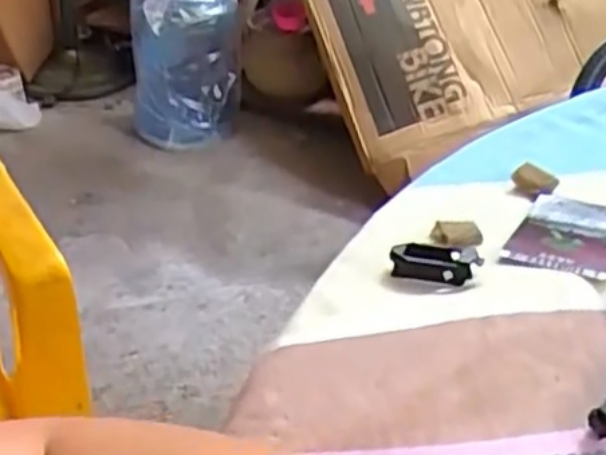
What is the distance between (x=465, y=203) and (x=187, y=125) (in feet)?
6.428

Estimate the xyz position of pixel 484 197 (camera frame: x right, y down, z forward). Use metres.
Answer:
(0.117, -0.019, 0.545)

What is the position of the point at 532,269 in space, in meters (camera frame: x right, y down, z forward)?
(0.127, 0.023, 0.465)

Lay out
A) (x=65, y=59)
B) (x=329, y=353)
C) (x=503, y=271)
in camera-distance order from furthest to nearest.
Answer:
1. (x=65, y=59)
2. (x=503, y=271)
3. (x=329, y=353)

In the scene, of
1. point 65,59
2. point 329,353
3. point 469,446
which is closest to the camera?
point 469,446

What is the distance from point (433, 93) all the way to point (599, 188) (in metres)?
1.632

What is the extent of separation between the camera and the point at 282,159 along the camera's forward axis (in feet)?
7.728

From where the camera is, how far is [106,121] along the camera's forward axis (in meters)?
2.591

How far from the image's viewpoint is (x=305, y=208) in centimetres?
217.2

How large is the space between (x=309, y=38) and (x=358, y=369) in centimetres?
216.1

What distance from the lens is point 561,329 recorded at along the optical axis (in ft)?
1.402

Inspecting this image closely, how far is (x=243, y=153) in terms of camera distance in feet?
7.593

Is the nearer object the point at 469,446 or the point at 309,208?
the point at 469,446

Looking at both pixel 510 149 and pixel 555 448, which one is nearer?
pixel 555 448

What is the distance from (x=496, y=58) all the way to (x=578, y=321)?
1.913 m

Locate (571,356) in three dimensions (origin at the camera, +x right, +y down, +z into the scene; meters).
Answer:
(0.132, 0.063, 0.414)

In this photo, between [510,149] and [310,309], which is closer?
[310,309]

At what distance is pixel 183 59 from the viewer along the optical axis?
235.3cm

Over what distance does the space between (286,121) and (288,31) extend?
29.6 cm

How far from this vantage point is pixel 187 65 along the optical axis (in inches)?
91.65

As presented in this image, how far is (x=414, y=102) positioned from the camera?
211.4 cm

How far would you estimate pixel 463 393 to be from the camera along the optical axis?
0.384 metres

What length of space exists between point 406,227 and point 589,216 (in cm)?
11.4
